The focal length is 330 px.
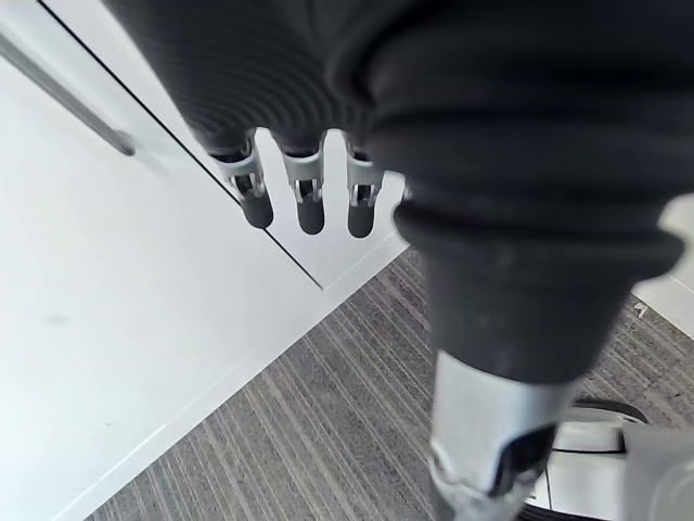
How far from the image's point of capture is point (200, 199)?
0.337 m

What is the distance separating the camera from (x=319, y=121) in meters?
0.078

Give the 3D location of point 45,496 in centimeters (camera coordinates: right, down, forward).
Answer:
(-55.2, 40.2, 56.1)

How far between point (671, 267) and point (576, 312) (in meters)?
0.029

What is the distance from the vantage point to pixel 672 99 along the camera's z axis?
0.046 metres

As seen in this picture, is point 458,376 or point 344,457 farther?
point 344,457

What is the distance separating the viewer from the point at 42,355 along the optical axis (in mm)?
360

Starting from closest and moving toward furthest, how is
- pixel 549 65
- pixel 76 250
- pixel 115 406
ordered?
pixel 549 65
pixel 76 250
pixel 115 406

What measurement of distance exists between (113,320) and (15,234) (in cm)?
15.0

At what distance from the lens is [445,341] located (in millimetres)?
73

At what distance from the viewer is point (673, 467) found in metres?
0.209

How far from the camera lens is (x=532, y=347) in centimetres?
6.3

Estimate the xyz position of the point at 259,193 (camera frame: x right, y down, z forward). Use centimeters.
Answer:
(-5.0, -3.9, 16.9)

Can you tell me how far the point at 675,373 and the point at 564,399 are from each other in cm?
65.6

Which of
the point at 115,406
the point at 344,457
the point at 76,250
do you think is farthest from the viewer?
the point at 344,457

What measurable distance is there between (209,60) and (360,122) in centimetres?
3.2

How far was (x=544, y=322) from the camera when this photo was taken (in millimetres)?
60

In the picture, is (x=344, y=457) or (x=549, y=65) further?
(x=344, y=457)

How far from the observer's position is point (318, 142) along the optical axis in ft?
0.376

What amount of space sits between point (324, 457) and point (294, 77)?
674 mm

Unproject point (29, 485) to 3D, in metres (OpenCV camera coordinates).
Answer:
(-0.531, 0.351, 0.513)

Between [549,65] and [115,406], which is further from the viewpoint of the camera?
[115,406]

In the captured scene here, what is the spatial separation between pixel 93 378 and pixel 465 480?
52.3 cm
